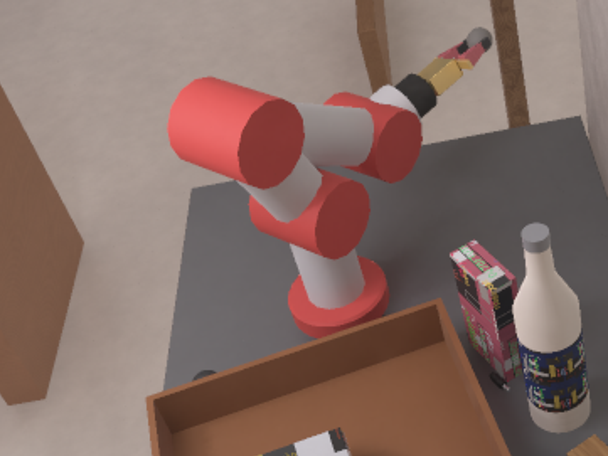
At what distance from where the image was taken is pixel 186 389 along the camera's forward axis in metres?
1.389

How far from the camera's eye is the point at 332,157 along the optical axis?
1413 millimetres

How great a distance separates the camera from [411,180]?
171.2 centimetres

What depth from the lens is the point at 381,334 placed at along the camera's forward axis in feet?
4.589

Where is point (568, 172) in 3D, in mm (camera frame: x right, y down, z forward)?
(414, -88, 1631)

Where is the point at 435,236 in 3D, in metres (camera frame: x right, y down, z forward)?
(0.198, 0.013, 1.598)

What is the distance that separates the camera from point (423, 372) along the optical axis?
139.8cm

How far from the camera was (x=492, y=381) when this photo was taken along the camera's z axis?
135.2cm

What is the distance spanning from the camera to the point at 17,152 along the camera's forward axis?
286.7 cm

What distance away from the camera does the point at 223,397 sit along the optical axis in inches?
55.58

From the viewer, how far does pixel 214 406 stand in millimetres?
1418
